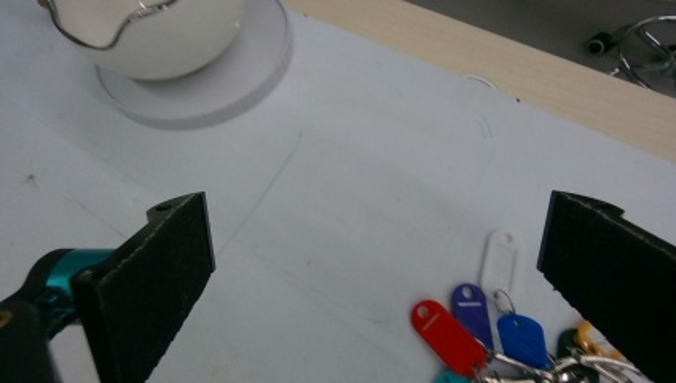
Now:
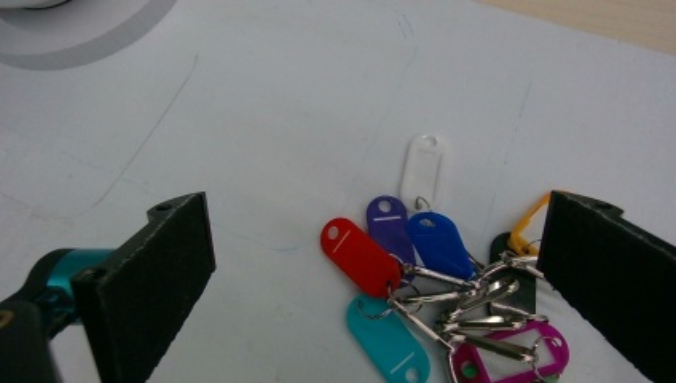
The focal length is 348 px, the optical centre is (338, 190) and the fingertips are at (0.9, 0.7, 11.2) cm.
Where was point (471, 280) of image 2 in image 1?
[545, 370]
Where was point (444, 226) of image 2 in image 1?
[530, 328]
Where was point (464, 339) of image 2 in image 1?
out of view
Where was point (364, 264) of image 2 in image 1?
[452, 345]
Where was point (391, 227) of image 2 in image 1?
[474, 313]
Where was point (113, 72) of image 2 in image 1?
[226, 138]
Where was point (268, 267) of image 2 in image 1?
[364, 335]
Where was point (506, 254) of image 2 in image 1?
[576, 351]
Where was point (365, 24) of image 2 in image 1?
[450, 121]
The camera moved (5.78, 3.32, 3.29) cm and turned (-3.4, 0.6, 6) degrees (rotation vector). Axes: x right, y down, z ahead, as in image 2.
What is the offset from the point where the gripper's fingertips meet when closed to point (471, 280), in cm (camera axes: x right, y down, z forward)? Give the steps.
Match in image 1: (545, 370)
Lens distortion: small
Without the rotation = (545, 370) rotated by (3.4, -0.6, -6) degrees = (551, 322)
Shift in x = 551 - 471 = 80 px
Pixels from centre = 551 - 338 = 213 px
Depth = (focal length × move right - pixels from centre × move ahead) / shift = (348 × 5.78 - 213 × 3.29) / 80 = (2011.44 - 700.77) / 80 = 1310.67 / 80 = 16.4 cm
Right of the camera = (x - centre x) × depth / focal length = (471 - 338) × 16.4 / 348 = 6.3 cm
Down from the camera = (y - centre y) × depth / focal length = (280 - 190) × 16.4 / 348 = 4.2 cm
Offset = (right, down, depth) - fingertips = (6.3, 4.2, 16.4) - (0.9, 0.7, 11.2) = (5.4, 3.5, 5.2) cm
If I closed now, would that point be between the fingertips? no
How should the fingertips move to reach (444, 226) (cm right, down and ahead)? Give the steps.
Match in image 1: (530, 328)
Lens distortion: small
Without the rotation = (530, 328) rotated by (3.4, -0.6, -6) degrees = (534, 284)
Shift in x = 534 - 444 = 90 px
Pixels from centre = 534 - 338 = 196 px
Depth = (focal length × move right - pixels from centre × move ahead) / shift = (348 × 5.78 - 196 × 3.29) / 90 = (2011.44 - 644.84) / 90 = 1366.6 / 90 = 15.2 cm
Right of the camera = (x - centre x) × depth / focal length = (444 - 338) × 15.2 / 348 = 4.6 cm
Down from the camera = (y - centre y) × depth / focal length = (226 - 190) × 15.2 / 348 = 1.6 cm
Offset = (right, down, depth) - fingertips = (4.6, 1.6, 15.2) - (0.9, 0.7, 11.2) = (3.7, 0.9, 4.0) cm
If I closed now, would that point be between the fingertips? no
